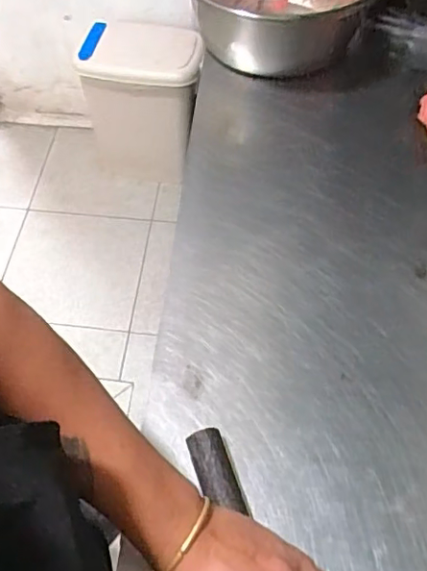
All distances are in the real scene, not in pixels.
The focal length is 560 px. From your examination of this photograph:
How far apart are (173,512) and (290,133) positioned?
0.547 metres

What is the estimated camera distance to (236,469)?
502mm

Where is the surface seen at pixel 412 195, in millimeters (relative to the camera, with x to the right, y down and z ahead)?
(241, -110, 712)

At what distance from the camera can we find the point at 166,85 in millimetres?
1466

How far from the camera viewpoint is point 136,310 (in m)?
1.522

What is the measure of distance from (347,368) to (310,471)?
0.370 ft

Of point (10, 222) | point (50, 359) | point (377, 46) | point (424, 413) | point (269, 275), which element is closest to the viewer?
point (50, 359)

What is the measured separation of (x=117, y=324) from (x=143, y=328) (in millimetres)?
71

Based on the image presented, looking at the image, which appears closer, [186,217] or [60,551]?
[60,551]

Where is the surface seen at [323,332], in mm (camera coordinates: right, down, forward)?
(112, 47, 590)

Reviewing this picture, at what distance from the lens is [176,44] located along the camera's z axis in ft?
4.938

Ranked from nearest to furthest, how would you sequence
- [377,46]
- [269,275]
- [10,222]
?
[269,275], [377,46], [10,222]

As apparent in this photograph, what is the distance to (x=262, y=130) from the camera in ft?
2.554

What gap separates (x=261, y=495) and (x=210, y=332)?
0.165 metres

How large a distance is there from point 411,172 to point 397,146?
0.048 metres

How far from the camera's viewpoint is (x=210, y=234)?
2.146ft

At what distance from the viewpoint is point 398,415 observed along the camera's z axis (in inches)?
21.59

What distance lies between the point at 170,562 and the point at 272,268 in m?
0.337

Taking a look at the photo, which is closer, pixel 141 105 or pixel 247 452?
pixel 247 452

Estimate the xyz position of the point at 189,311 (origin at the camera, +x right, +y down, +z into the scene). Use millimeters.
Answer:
(-26, 28, 594)

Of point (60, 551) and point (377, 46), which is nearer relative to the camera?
point (60, 551)

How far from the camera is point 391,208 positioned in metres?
0.699

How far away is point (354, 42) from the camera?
2.898 feet
